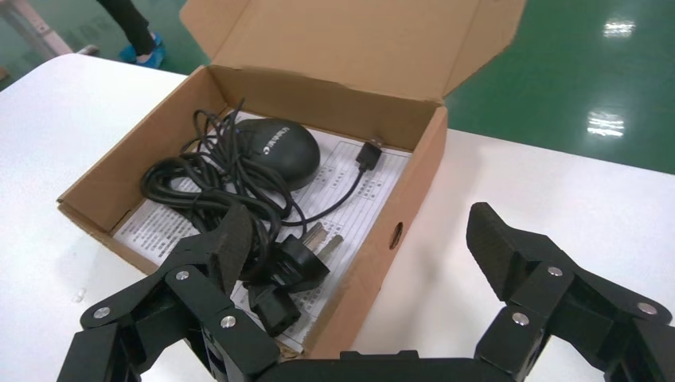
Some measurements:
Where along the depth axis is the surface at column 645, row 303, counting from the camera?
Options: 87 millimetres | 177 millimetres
87 millimetres
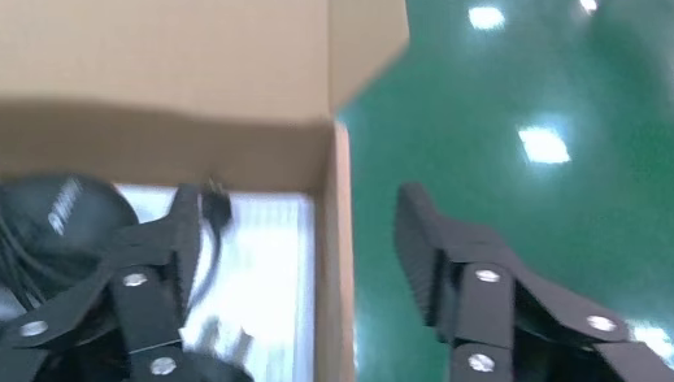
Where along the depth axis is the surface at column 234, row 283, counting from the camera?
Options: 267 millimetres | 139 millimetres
267 millimetres
